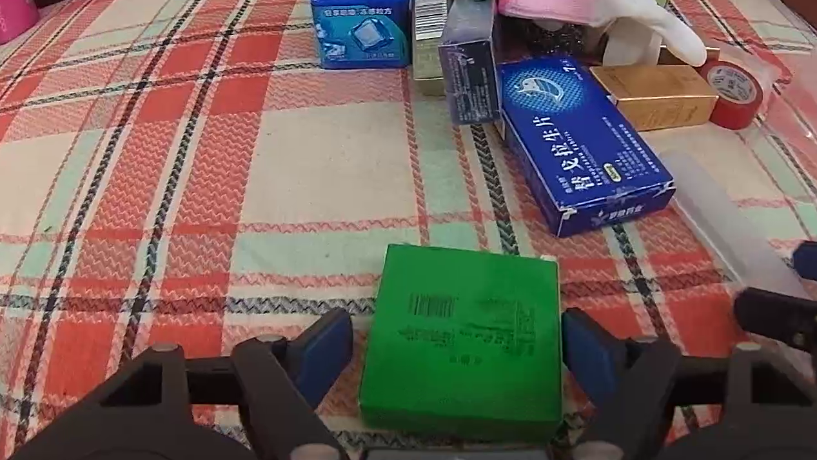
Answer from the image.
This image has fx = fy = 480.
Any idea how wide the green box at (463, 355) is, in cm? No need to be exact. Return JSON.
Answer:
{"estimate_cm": 6}
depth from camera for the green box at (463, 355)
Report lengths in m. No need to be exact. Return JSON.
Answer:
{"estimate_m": 0.13}
